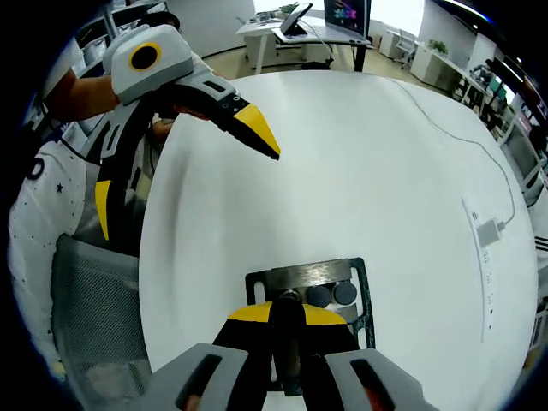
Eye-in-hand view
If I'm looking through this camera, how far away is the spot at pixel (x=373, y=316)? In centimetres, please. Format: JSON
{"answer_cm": 17.1}

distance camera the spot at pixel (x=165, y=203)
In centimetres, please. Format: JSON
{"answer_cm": 24.7}

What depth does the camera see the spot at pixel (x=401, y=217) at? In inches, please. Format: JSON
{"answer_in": 8.4}

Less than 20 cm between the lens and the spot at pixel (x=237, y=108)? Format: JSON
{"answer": true}

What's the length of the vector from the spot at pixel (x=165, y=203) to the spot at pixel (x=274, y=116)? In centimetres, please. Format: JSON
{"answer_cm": 24.6}

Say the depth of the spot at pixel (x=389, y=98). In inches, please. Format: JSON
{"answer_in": 12.9}

